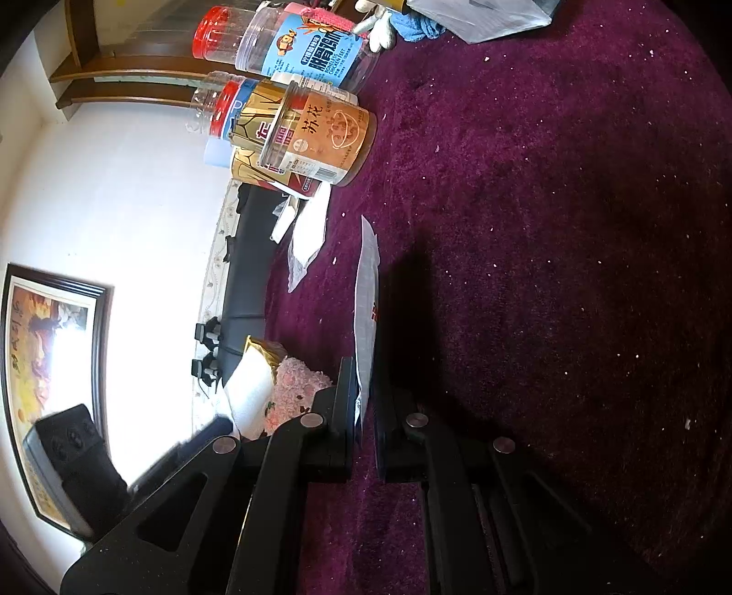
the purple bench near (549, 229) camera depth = 69 mm
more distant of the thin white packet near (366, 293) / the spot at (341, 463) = the thin white packet near (366, 293)
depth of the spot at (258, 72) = 250 mm
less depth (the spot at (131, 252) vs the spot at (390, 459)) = the spot at (390, 459)
